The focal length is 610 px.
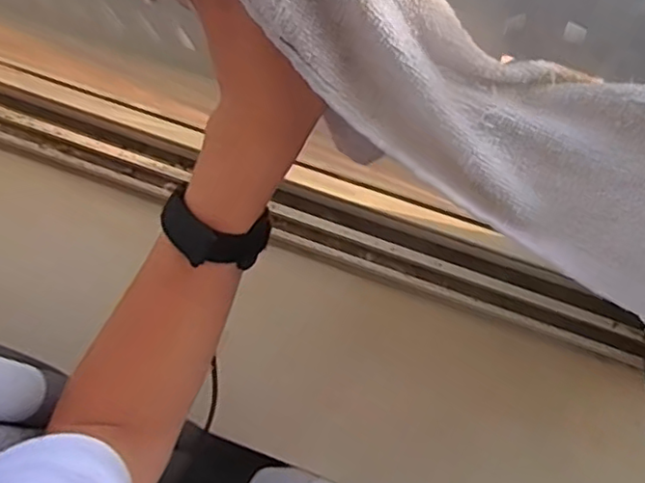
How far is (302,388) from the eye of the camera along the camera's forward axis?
0.76 metres

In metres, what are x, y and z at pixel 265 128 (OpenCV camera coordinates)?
(-0.031, -0.067, 0.364)

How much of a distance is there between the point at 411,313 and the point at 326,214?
160 mm

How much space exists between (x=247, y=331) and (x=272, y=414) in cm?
10.0

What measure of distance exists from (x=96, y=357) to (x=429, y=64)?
284 mm

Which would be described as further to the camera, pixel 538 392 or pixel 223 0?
pixel 538 392

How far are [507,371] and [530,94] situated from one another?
465 mm

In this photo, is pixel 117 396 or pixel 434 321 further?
pixel 434 321

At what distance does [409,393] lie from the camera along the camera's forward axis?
2.463 ft

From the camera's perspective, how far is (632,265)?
0.31 m

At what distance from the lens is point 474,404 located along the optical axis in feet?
2.38

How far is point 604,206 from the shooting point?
0.31 m

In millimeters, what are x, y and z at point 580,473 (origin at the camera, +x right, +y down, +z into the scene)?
(279, 251, 644)

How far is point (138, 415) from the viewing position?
430mm

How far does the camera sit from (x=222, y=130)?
0.38 meters

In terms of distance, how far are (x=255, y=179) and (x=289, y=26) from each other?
105mm

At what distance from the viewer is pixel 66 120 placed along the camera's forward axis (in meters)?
0.92

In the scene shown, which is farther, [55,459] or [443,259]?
[443,259]

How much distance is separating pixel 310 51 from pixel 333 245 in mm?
430

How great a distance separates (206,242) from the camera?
37.9cm

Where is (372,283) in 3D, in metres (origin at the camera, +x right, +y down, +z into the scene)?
(0.064, 0.050, 0.748)

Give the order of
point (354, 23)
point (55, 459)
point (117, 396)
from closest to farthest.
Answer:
point (354, 23) < point (55, 459) < point (117, 396)

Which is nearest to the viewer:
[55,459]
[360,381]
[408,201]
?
[55,459]
